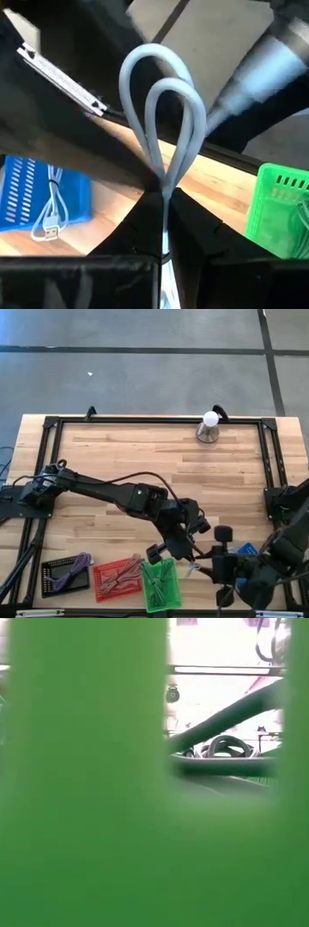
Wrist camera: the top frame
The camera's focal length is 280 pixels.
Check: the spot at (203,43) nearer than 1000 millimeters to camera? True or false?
false
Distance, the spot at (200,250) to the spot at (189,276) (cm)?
1.4 centimeters
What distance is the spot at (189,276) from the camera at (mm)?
74 millimeters
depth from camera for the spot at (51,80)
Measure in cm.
41.4 centimeters
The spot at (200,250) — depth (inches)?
2.5 inches
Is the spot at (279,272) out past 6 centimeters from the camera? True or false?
false
